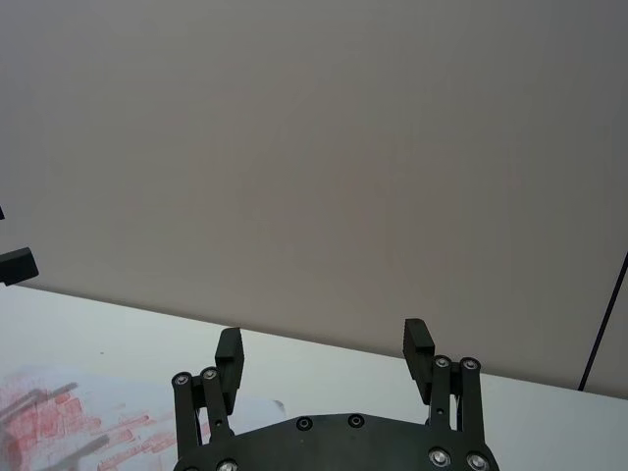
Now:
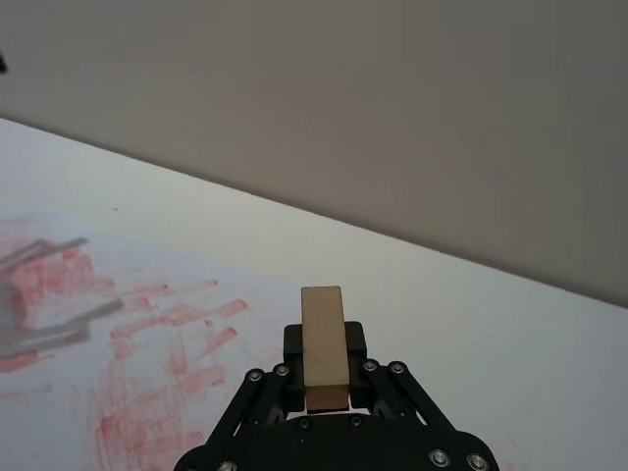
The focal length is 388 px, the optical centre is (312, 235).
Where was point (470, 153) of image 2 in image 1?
[384, 275]
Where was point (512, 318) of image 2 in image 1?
hidden
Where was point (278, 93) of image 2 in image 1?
[233, 244]
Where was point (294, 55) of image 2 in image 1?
[242, 217]
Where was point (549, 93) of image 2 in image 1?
[425, 229]
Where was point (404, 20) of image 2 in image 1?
[316, 190]
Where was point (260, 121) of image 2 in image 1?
[222, 265]
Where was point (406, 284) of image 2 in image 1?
[354, 388]
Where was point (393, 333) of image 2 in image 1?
hidden
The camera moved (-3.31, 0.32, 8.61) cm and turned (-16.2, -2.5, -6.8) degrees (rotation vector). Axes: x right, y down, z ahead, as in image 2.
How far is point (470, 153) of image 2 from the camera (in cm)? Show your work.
In image 1: (384, 275)
Lens distortion: small
Without the rotation = (384, 275) rotated by (16.2, 2.5, 6.8) degrees = (404, 174)
Shift in x = 404 - 470 = -66 px
Pixels from centre = 404 - 312 = 92 px
Depth = (focal length * move right - pixels from centre * move ahead) / shift = (388 * (-3.31) - 92 * 8.61) / (-66) = (-1284.28 - 792.12) / (-66) = -2076.4 / (-66) = 31.5 cm
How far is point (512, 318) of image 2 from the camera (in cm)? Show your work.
In image 1: hidden, so can't triangulate
Depth: about 31.6 cm
